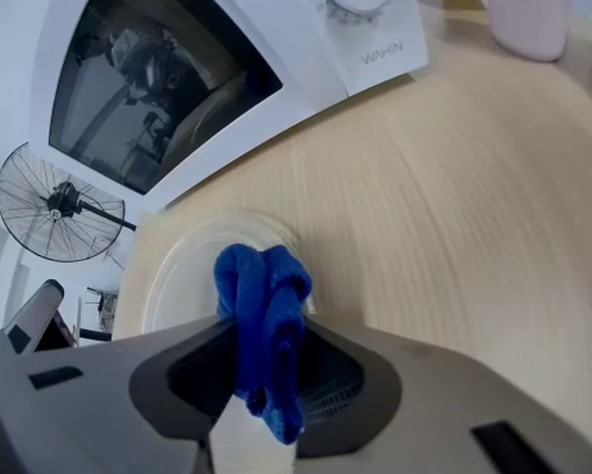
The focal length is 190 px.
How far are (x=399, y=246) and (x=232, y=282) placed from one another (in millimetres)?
101

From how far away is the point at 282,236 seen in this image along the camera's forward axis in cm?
15.6

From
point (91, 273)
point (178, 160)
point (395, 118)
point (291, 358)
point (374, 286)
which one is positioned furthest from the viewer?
point (91, 273)

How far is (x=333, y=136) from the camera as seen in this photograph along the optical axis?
0.17 metres

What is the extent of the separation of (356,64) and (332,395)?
0.707 feet

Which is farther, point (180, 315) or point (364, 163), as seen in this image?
point (180, 315)

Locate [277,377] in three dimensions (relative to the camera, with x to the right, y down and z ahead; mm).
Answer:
(-8, 72, 88)

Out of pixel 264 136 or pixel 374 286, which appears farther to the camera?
pixel 264 136

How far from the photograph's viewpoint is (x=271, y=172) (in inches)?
7.59

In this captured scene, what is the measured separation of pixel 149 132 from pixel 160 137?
14 mm

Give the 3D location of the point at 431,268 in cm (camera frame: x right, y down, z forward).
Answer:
(7.6, 1.8, 10.1)

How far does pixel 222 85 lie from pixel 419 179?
17.2cm

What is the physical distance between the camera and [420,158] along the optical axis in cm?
12.3

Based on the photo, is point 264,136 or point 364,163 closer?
point 364,163

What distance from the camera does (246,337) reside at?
0.09 metres

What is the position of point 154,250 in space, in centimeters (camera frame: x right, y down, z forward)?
(-24.2, 2.6, 28.1)

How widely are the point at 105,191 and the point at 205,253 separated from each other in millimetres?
226

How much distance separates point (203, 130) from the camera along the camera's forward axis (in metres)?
0.17

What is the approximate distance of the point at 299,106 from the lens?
0.517 feet

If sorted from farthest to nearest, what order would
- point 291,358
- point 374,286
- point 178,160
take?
point 178,160 → point 374,286 → point 291,358

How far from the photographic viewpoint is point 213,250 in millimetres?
191

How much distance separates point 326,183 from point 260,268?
0.293 ft

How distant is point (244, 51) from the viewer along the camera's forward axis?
10.9 cm
